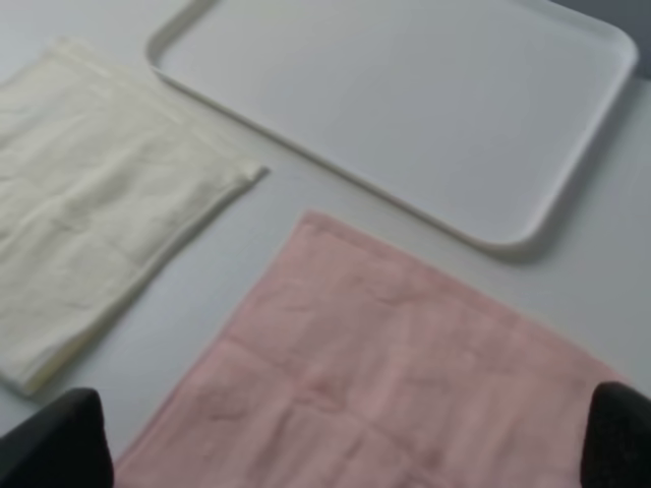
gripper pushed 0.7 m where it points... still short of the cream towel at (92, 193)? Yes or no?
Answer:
no
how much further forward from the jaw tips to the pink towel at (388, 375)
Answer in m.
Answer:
Close to 0.23 m.
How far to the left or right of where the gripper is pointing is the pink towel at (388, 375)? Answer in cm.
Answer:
4 cm to the right or so.
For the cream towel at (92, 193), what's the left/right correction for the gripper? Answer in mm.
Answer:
About 166 mm to the left, I think.
